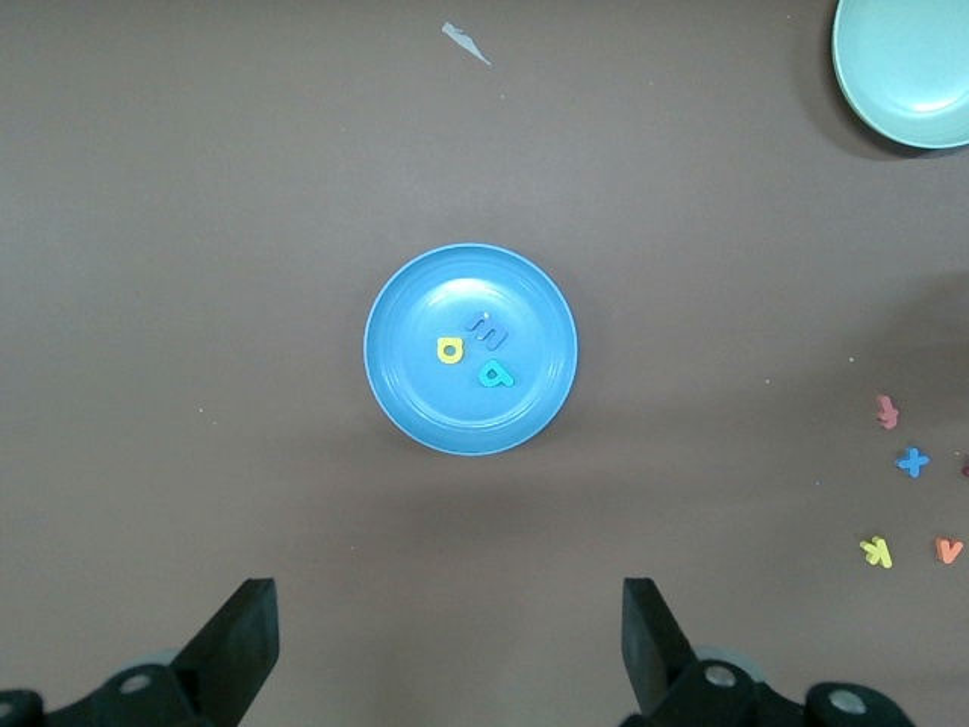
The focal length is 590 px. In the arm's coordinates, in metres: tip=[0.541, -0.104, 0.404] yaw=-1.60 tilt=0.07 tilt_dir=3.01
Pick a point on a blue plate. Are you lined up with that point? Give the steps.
Blue plate: pixel (470, 340)
Going straight down, the gripper lands at: (481, 368)
Error right in the picture ≈ -0.010 m
Error up in the picture ≈ 0.028 m
Picture right, in the arm's axes = (cos(yaw), sin(yaw)) = (cos(-1.60), sin(-1.60)) = (-0.029, -1.000)
Picture up, in the arm's axes = (-sin(yaw), cos(yaw)) = (1.000, -0.029)
Move = error right × picture right + error up × picture up = -0.010 × (-0.029, -1.000) + 0.028 × (1.000, -0.029) = (0.028, 0.009) m
New position = tip + move = (0.541, -0.104) + (0.028, 0.009) = (0.569, -0.095) m
Distance to move = √(0.028² + 0.009²) = 0.029 m
Lined up (within 0.02 m)? 0.029 ≥ 0.02, so no
